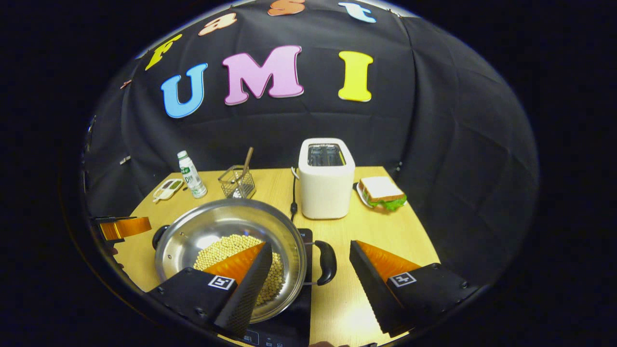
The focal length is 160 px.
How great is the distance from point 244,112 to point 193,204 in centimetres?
50.1

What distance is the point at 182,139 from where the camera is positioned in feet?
2.07

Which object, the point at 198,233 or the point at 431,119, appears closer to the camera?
the point at 198,233

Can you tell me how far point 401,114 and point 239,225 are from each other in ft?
2.81

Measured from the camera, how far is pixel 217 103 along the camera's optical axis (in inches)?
22.13

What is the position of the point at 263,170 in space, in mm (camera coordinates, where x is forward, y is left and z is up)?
(647, 198, 37)

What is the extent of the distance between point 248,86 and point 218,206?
23.79 inches

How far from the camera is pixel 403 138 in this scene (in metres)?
0.71

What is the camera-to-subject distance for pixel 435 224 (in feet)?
1.89

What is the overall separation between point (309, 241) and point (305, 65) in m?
0.72

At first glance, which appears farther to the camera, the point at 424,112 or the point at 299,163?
the point at 424,112

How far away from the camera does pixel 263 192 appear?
51.2 centimetres

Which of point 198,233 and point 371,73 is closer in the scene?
point 198,233

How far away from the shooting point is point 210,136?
66.1cm

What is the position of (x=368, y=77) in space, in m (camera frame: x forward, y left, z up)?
(0.525, -0.273, 0.524)

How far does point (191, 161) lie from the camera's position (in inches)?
16.89

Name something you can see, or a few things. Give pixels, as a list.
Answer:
- black induction cooktop (289, 323)

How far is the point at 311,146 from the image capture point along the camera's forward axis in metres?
0.42
